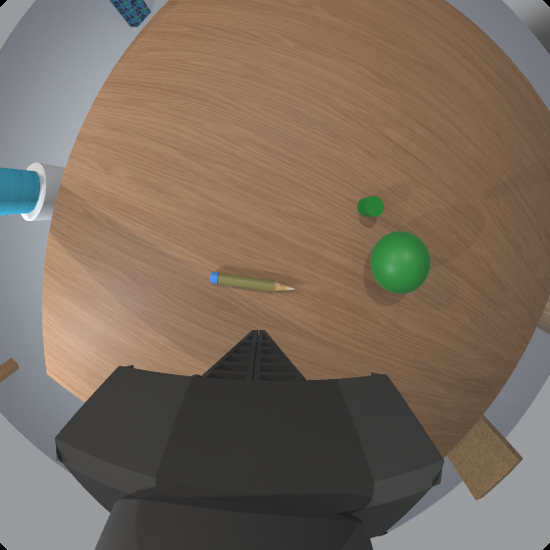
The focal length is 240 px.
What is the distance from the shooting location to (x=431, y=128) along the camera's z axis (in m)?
0.225

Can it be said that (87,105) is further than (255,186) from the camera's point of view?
Yes

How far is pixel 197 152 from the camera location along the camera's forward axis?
230 millimetres

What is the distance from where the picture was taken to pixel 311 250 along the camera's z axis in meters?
0.258

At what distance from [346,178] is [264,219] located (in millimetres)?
102

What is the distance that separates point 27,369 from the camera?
4.273 ft

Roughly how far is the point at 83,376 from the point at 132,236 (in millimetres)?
278

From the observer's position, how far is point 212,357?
0.285 meters

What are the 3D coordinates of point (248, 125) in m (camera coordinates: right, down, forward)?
(-0.028, -0.164, 0.225)

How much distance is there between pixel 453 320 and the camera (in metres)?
0.286

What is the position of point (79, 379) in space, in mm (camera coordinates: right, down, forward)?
(-350, 187, 296)

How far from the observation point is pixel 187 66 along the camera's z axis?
0.201m

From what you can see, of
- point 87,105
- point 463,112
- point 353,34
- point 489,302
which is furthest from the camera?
point 87,105

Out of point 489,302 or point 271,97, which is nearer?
point 271,97

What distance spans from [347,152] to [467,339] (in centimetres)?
34.5

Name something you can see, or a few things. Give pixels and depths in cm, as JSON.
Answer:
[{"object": "ball", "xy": [400, 262], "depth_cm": 20.0}, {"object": "cap", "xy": [370, 206], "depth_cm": 22.5}, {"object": "marker", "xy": [247, 282], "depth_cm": 25.1}]

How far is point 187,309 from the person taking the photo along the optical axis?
0.884ft

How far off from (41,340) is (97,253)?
2008mm
